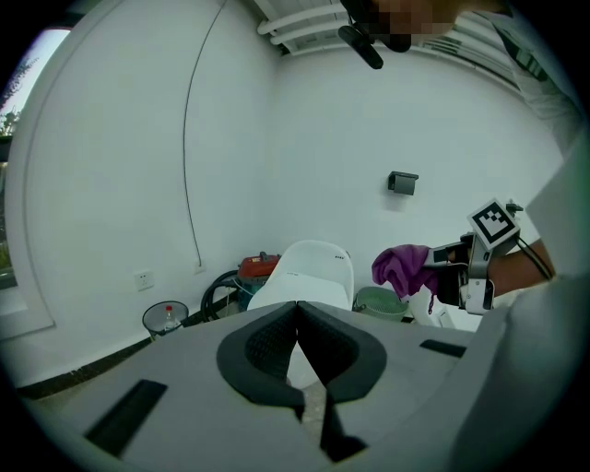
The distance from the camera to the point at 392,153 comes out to 0.811 meters.
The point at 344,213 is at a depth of 0.997 meters.
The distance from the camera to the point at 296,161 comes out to 1.084 meters.
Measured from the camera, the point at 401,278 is 0.194 meters away.
